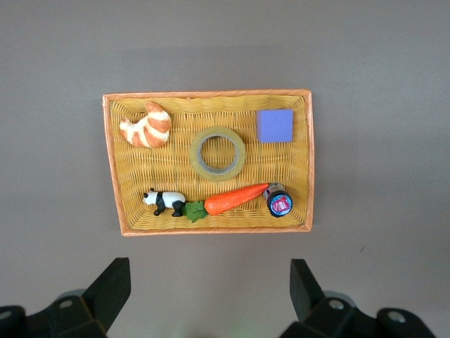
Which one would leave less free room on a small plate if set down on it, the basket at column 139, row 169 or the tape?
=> The basket.
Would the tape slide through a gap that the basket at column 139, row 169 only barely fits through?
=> Yes.
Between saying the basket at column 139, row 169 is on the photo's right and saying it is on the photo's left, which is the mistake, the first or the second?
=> The first.
